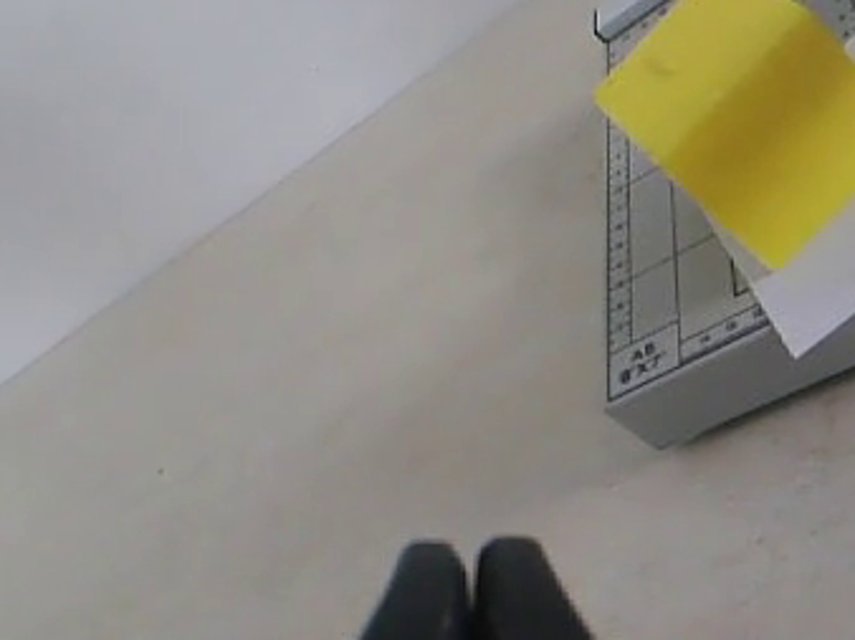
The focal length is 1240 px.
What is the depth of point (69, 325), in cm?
99.4
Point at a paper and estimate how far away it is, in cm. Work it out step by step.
Position in the image: (747, 102)
Edges: (665, 19), (848, 201)
Size in the image = sqrt((848 - 665)^2 + (201 - 19)^2) = 258 px
True size: about 8.2 cm
Depth = focal length * true size / size in the image = 1240 * 8.2 / 258 = 39.4 cm
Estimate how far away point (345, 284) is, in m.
0.71
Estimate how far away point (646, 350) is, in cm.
42.1
